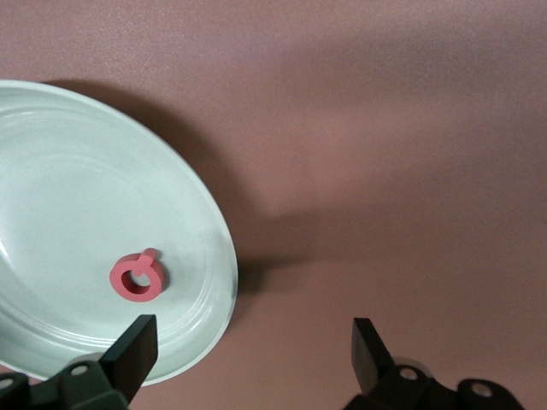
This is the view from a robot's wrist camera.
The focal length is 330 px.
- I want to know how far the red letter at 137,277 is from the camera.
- 213 millimeters
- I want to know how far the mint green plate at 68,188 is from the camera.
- 193 millimeters
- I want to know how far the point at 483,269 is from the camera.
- 213 millimeters
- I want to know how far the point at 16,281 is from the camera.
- 221 millimeters
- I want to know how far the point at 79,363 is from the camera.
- 107 millimeters
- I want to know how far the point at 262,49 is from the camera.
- 164 millimeters
